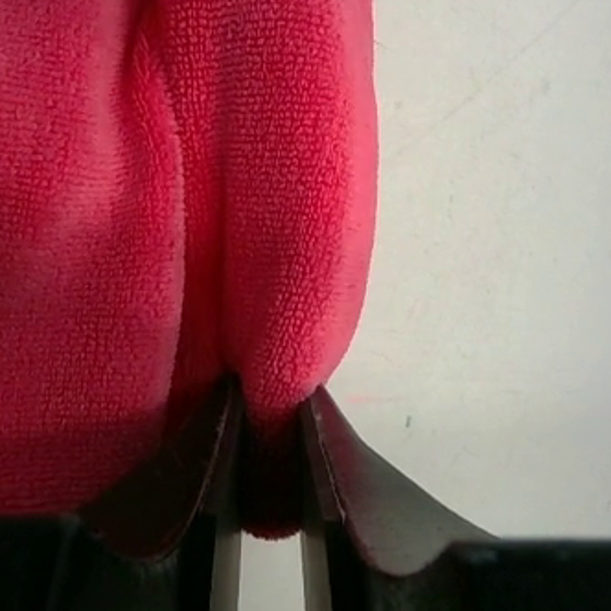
1. Is 0.03m more than the distance from the fingertips to the pink towel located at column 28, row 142? Return a boolean.
False
